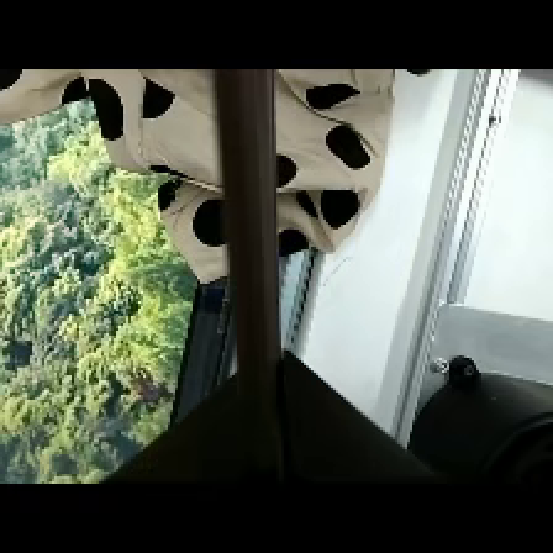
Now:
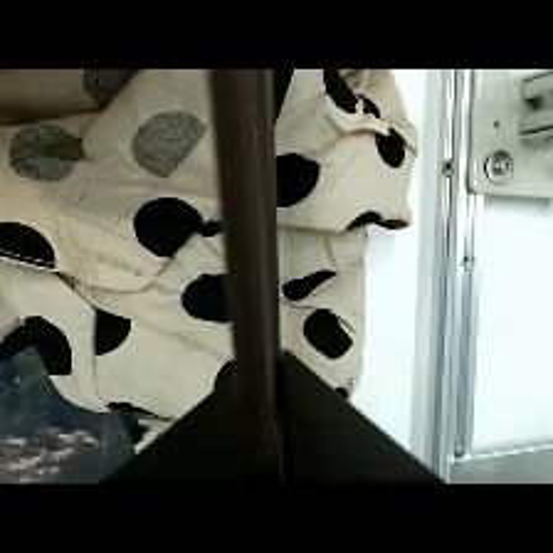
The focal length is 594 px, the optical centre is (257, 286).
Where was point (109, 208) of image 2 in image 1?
out of view
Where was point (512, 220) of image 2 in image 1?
[549, 90]
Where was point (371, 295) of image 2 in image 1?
[398, 135]
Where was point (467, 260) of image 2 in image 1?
[494, 119]
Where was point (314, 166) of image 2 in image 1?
out of view
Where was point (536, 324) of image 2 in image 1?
out of view
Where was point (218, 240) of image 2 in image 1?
hidden
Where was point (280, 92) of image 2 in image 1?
out of view
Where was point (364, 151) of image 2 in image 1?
out of view
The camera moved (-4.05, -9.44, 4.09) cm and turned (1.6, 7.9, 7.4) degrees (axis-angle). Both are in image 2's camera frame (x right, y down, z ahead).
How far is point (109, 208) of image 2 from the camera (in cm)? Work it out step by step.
In image 1: out of view, so can't triangulate
Estimated depth: about 23.2 cm
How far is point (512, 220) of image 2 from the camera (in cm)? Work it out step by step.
In image 1: (549, 90)
Lens distortion: small
With the camera's turn undone = (549, 90) rotated by (-1.6, -7.9, -7.4) degrees = (427, 89)
Shift in y = 89 - 220 = -131 px
Pixels from centre = 89 - 286 = -197 px
Depth = (focal length * move down - pixels from centre * move ahead) / shift = (594 * (-9.44) - (-197) * 4.09) / (-131) = (-5607.36 - (-805.73)) / (-131) = -4801.63 / (-131) = 36.7 cm
